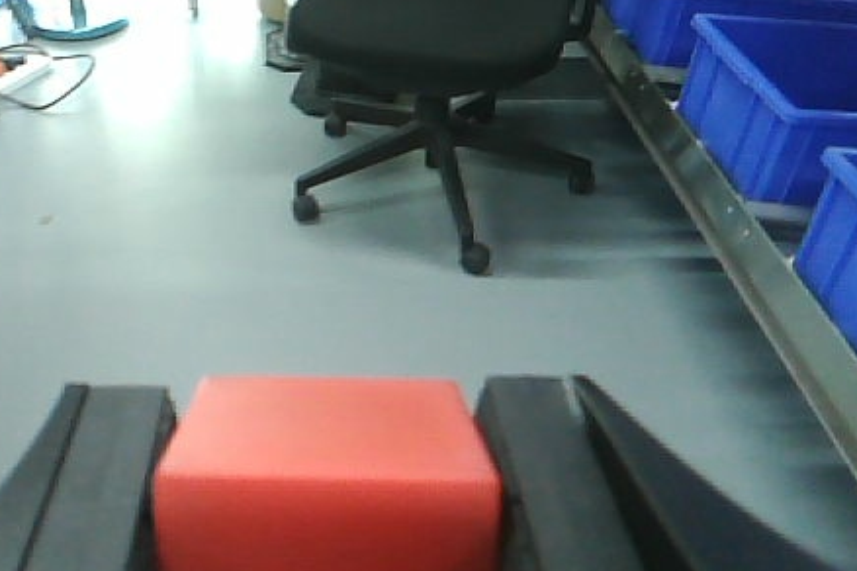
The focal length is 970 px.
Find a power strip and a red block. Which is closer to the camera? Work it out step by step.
Power strip: at (38, 65), depth: about 259.9 cm
Red block: at (329, 507), depth: about 8.8 cm
Depths: 8.8 < 259.9
Closer to the camera: red block
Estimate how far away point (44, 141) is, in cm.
228.6
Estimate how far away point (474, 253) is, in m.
1.797
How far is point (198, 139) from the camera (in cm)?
227.8
